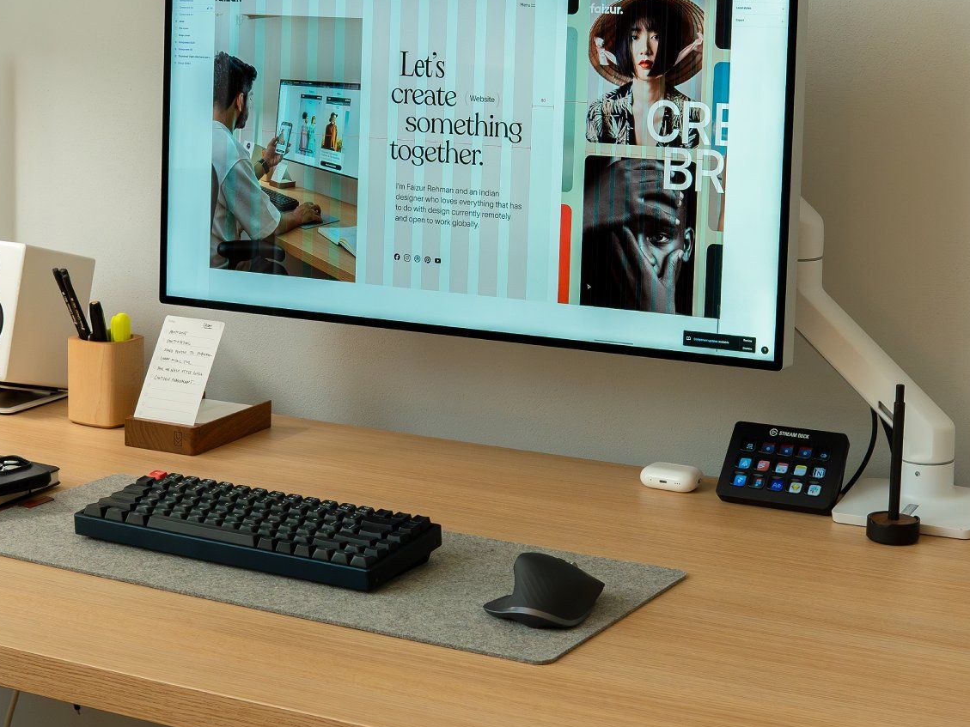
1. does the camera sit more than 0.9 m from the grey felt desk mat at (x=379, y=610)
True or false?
True.
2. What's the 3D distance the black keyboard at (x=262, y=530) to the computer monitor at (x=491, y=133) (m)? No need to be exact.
Roughly 0.5 m.
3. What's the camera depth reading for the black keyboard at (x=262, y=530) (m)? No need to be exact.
Roughly 1.9 m.
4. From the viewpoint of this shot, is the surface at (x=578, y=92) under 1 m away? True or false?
False.
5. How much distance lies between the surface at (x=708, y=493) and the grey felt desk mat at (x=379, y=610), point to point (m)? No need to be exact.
Roughly 0.4 m.
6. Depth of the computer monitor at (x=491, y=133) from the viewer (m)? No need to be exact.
Roughly 2.2 m.
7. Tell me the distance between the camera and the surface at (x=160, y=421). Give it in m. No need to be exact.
Roughly 2.2 m.
